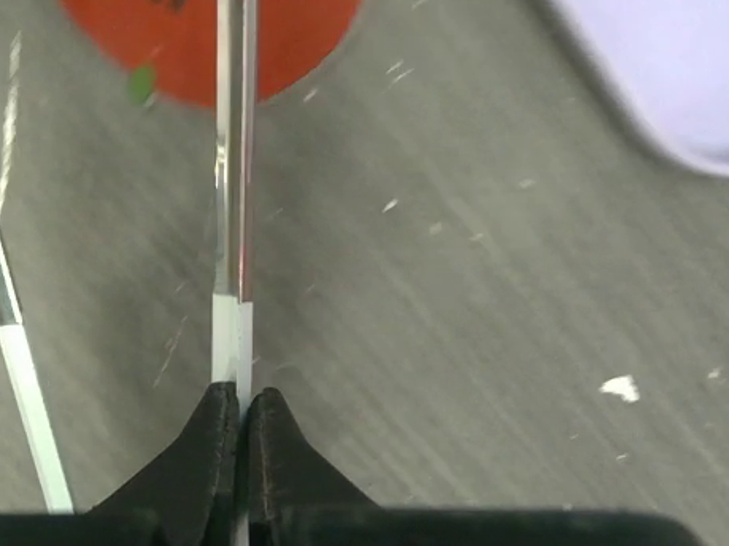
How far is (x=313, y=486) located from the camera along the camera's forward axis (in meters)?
0.09

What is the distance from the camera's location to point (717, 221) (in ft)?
0.67

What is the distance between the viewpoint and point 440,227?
186 millimetres

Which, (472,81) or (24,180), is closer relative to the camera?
(24,180)

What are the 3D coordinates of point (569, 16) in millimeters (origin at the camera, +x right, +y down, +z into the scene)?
(51, -65, 188)

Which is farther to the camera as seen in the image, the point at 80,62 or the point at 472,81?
the point at 472,81

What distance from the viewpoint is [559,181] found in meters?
0.19

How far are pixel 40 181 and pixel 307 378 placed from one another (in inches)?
3.33

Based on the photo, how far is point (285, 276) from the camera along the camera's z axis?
0.18 m

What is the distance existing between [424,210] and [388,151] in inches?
0.71

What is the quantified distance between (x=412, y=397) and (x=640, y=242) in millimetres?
75

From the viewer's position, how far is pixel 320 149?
0.18 metres

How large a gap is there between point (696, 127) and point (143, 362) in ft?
0.52

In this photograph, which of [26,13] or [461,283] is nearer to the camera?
[26,13]

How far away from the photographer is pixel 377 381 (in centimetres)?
18.5

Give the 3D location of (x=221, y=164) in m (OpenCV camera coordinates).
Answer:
(-0.036, -0.027, 0.172)

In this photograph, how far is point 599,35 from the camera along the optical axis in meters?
0.19

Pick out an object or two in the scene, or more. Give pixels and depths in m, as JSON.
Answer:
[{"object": "table", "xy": [543, 342], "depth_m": 0.195}]
